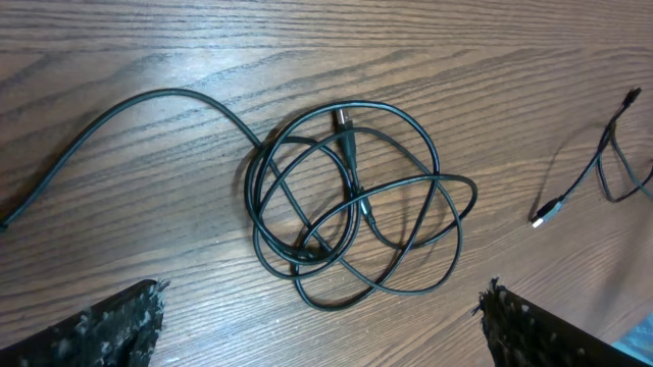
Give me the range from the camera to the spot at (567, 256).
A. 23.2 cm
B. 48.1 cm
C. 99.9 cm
B
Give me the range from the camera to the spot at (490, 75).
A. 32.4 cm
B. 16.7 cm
A
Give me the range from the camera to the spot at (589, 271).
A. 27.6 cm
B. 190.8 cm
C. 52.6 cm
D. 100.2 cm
C
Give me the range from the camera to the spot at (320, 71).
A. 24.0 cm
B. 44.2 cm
A
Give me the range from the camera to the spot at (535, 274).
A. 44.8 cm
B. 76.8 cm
A
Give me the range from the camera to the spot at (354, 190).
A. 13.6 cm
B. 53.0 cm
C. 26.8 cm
C
